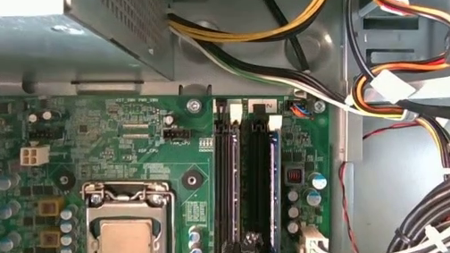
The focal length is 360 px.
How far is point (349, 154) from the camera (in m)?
0.211
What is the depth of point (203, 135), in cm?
20.6
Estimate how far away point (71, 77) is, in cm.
19.3
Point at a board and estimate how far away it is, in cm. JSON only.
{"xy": [139, 139], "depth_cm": 20.6}
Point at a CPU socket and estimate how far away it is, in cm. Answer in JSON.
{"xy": [125, 243], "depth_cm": 20.1}
